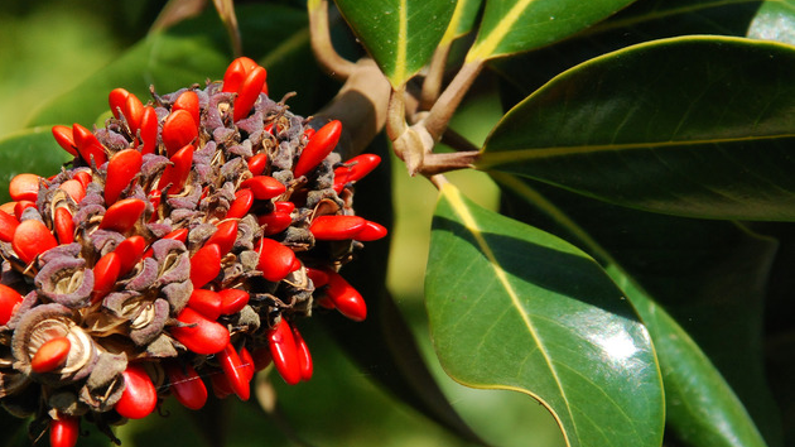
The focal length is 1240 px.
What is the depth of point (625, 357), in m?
0.239
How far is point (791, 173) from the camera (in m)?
0.215
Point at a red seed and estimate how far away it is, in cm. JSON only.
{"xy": [284, 352], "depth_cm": 23.2}
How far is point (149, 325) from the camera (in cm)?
21.1
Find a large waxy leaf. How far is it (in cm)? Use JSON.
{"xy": [703, 307], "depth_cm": 28.9}
